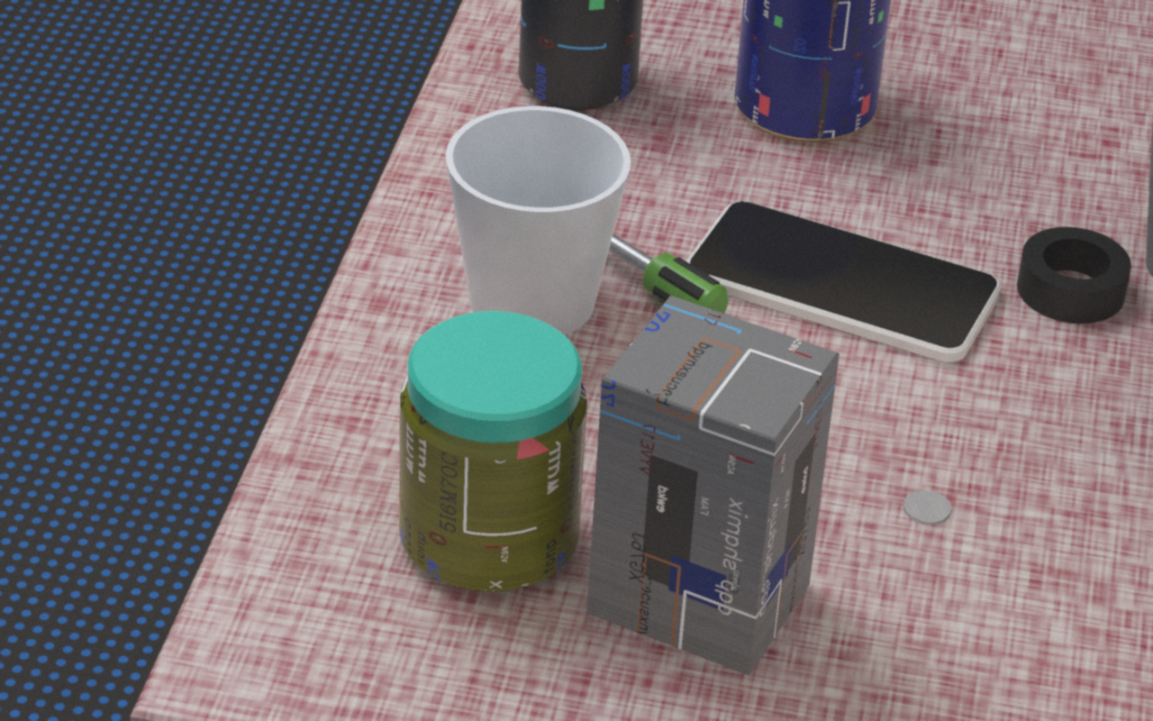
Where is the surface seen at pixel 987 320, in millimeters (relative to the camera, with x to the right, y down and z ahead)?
(194, -19, 1348)

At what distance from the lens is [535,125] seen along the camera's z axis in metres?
1.327

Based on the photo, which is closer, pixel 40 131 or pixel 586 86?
pixel 586 86

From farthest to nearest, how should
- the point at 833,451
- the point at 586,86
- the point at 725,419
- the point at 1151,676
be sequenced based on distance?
the point at 586,86
the point at 833,451
the point at 1151,676
the point at 725,419

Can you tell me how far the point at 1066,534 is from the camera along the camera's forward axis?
4.041 feet

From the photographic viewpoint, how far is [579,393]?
1155 mm

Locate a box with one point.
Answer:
(709,482)

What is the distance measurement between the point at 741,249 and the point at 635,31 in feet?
0.492

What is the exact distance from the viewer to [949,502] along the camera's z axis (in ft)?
4.084

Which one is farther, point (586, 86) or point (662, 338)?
point (586, 86)

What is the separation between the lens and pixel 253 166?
2616mm

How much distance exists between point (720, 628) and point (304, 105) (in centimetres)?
161.8

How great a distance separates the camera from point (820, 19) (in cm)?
140.7

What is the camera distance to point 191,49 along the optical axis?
108.83 inches

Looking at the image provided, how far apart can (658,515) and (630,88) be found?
400 mm

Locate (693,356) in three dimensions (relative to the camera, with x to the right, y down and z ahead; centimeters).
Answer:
(4.5, -0.2, 111.4)

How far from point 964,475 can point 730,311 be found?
0.150 meters

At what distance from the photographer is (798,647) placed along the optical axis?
1170mm
